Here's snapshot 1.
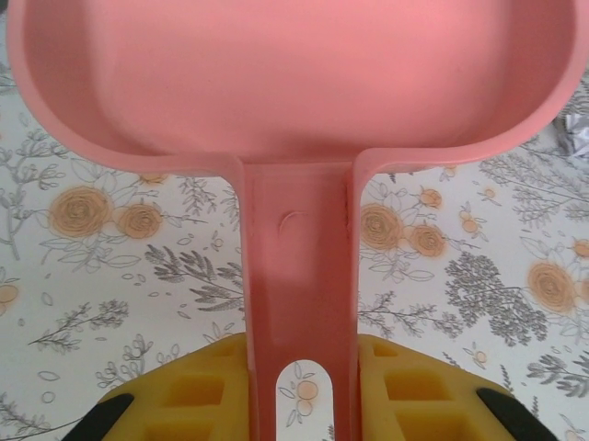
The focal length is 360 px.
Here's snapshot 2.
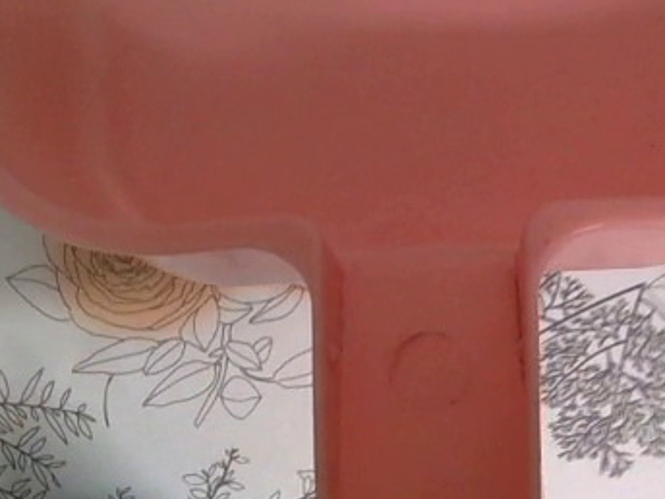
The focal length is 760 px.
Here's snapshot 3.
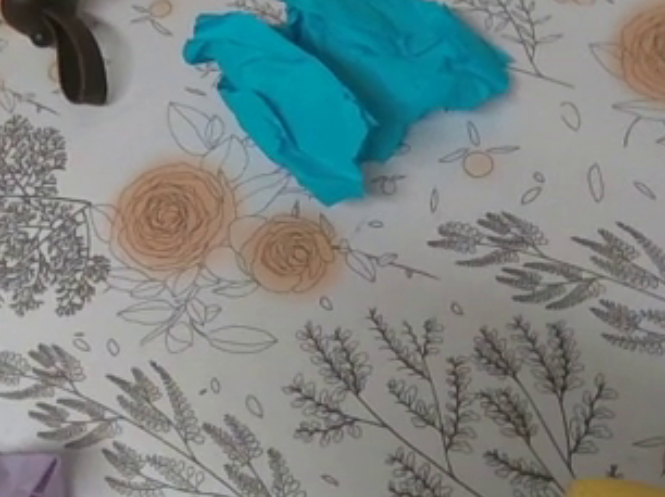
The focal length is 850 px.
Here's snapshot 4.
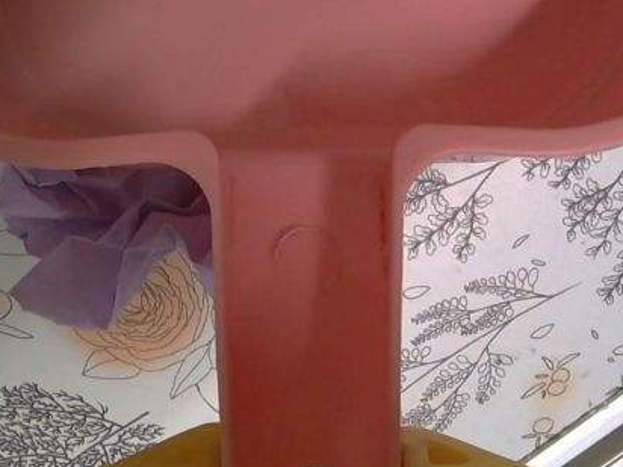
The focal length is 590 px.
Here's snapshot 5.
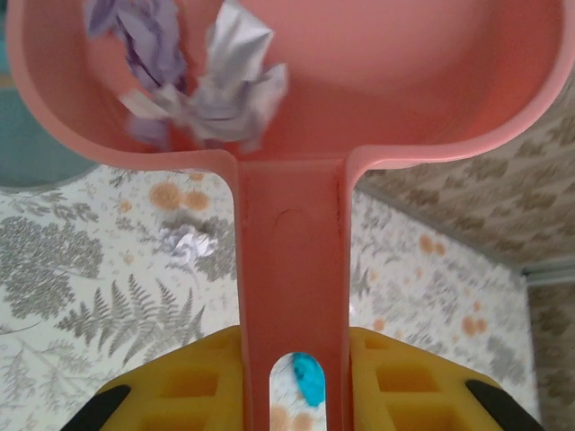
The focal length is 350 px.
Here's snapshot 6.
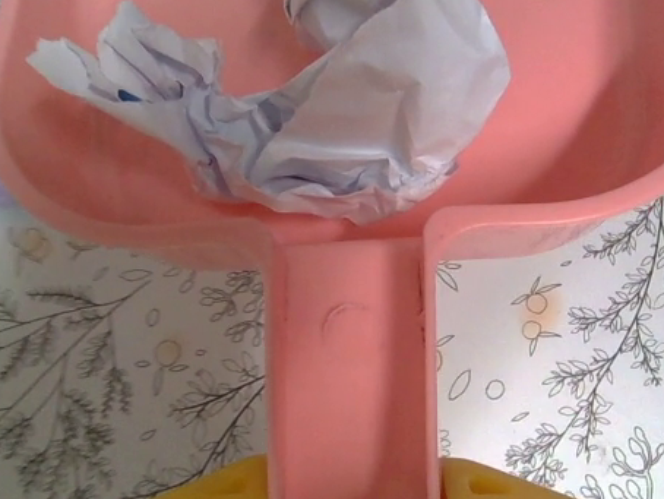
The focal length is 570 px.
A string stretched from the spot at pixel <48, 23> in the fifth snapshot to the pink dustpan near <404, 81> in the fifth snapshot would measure 0.105 m.
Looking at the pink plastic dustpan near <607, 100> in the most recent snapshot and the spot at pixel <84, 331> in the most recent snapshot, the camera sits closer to the pink plastic dustpan near <607, 100> in the most recent snapshot.
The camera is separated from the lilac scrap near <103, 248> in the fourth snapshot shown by 0.126 m.
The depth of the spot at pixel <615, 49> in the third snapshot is 0.285 m.
